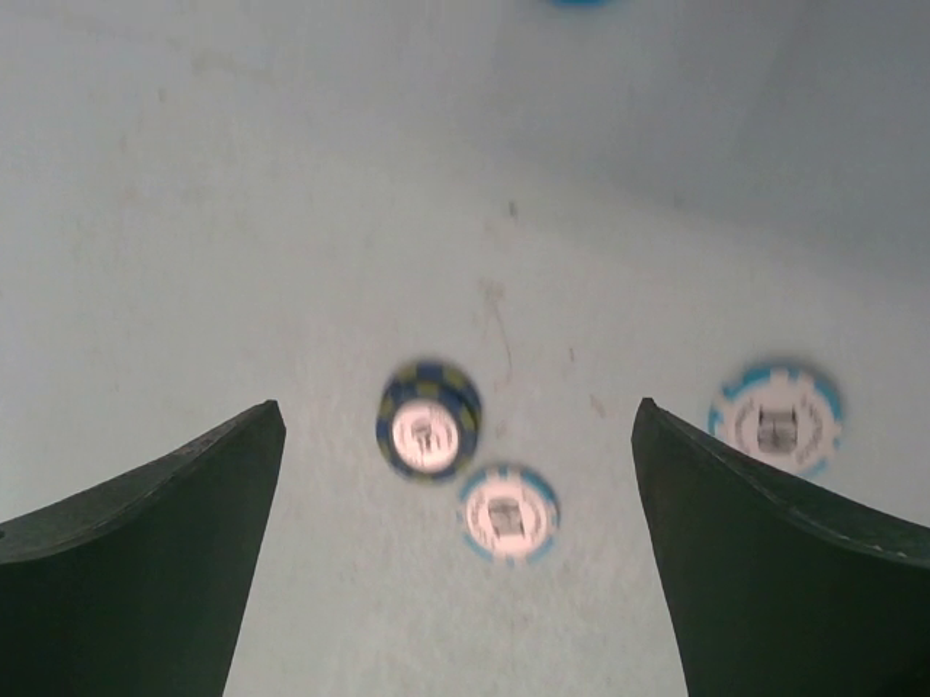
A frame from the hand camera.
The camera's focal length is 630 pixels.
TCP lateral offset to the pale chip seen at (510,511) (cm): 2.1 to the right
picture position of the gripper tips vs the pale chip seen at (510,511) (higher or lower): higher
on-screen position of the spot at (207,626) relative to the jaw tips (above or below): below
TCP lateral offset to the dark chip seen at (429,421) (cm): 1.0 to the left
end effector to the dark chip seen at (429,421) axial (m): 0.047
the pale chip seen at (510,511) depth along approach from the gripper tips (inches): 0.9
